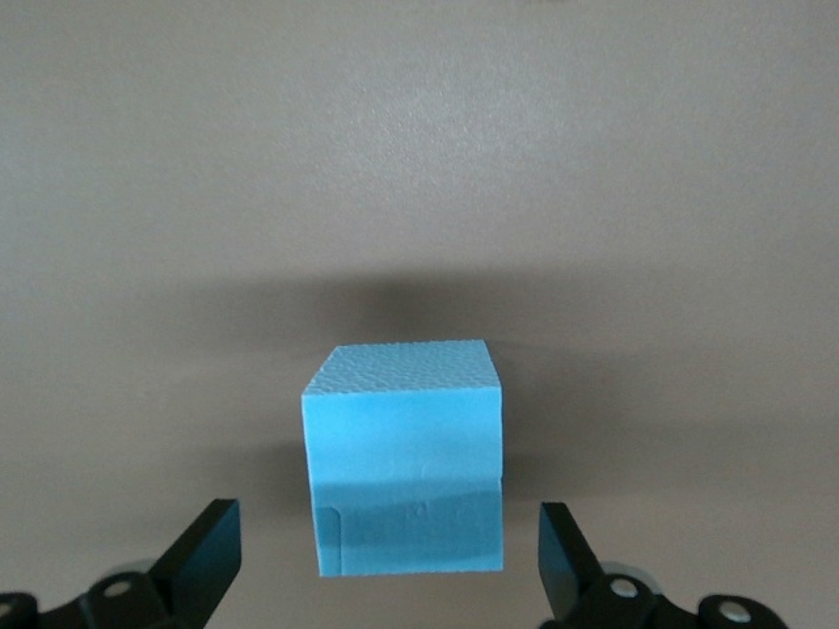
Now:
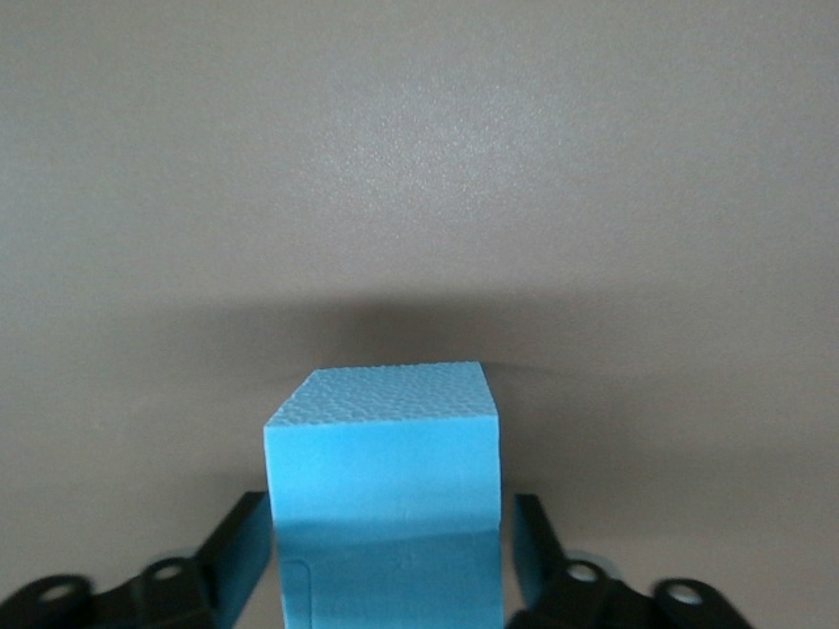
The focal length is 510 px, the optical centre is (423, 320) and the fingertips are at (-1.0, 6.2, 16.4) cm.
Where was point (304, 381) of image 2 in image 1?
[329, 356]
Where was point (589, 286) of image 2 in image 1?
[583, 273]
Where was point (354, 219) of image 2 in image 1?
[372, 211]
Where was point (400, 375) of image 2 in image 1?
[414, 351]
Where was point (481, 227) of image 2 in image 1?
[487, 219]
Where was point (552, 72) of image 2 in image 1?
[553, 78]
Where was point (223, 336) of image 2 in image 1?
[252, 314]
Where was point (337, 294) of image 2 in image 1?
[356, 277]
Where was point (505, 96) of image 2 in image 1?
[510, 100]
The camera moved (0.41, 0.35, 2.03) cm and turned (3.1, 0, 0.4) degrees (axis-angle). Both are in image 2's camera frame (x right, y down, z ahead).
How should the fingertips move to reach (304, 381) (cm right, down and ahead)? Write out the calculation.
Match in image 1: (329, 356)
Lens distortion: small
Corrected for the turn = (329, 356) rotated by (-3.1, 0, -0.4) degrees = (329, 385)
Disparity in x = 329 − 304 = 25 px
Pixels from centre = 329 − 423 = -94 px
Depth = (focal length × move right − pixels from centre × move ahead) / disparity = (510 × 0.41 − (-94) × 2.03) / 25 = (209.1 − (-190.82)) / 25 = 399.92 / 25 = 16.0 cm
Right of the camera = (x − centre x) × depth / focal length = (304 − 423) × 16.0 / 510 = -3.7 cm
Down from the camera = (y − centre y) × depth / focal length = (381 − 320) × 16.0 / 510 = 1.9 cm
From the fingertips = (right, down, depth) − fingertips = (-3.7, 1.9, 16.0) − (-1.0, 6.2, 16.4) = (-2.7, -4.3, -0.4) cm
Is that point where the fingertips would close? no
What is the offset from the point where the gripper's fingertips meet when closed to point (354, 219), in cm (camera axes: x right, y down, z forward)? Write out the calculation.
Match in image 1: (372, 211)
Lens distortion: small
Corrected for the turn = (372, 211) rotated by (-3.1, 0, -0.4) degrees = (372, 240)
Disparity in y = 240 − 219 = 21 px
Pixels from centre = 240 − 320 = -80 px
Depth = (focal length × move down − pixels from centre × move ahead) / disparity = (510 × 0.35 − (-80) × 2.03) / 21 = (178.5 − (-162.4)) / 21 = 340.9 / 21 = 16.2 cm
Right of the camera = (x − centre x) × depth / focal length = (354 − 423) × 16.2 / 510 = -2.2 cm
Down from the camera = (y − centre y) × depth / focal length = (219 − 320) × 16.2 / 510 = -3.2 cm
From the fingertips = (right, down, depth) − fingertips = (-2.2, -3.2, 16.2) − (-1.0, 6.2, 16.4) = (-1.2, -9.4, -0.2) cm
Is that point where the fingertips would close? no
